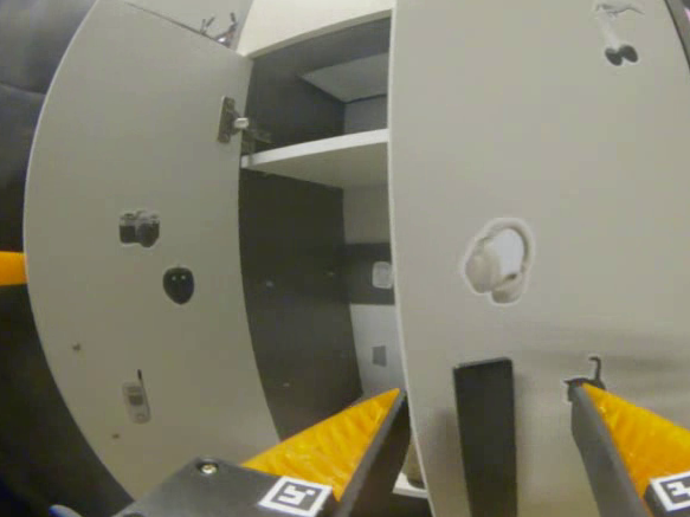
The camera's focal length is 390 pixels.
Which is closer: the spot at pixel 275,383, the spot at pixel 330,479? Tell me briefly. The spot at pixel 330,479, it seems.
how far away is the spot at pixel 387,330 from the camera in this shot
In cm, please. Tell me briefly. It's roughly 68.5 centimetres from the lens.
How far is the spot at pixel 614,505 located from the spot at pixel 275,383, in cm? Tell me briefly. It comes to 48.3 centimetres.
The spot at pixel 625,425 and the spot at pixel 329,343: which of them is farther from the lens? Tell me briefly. The spot at pixel 329,343 is farther.
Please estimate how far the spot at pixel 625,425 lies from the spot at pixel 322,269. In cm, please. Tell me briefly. Looks like 56.3 centimetres.
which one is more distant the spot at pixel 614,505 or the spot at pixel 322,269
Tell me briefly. The spot at pixel 322,269 is the more distant one.
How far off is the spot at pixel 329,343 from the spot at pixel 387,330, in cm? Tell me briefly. About 11.5 centimetres apart.
